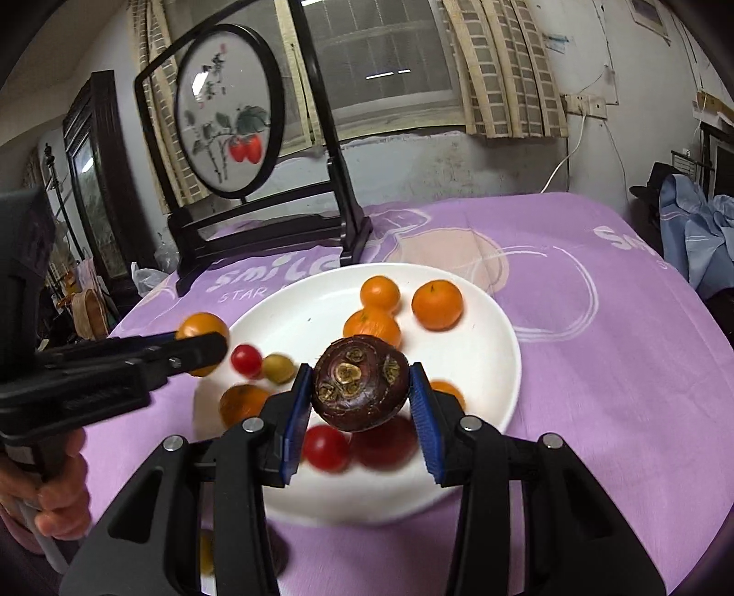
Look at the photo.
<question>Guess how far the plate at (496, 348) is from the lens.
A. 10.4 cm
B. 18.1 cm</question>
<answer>B.</answer>
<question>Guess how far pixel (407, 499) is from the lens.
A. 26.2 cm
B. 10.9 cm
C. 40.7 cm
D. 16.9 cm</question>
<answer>B.</answer>
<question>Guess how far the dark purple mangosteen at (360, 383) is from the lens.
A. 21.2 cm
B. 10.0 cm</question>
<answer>B.</answer>
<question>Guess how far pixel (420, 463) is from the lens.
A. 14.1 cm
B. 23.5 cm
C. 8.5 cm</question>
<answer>A.</answer>
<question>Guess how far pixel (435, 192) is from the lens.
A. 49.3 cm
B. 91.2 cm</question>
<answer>B.</answer>
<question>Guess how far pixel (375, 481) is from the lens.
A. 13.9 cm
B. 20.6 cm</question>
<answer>A.</answer>
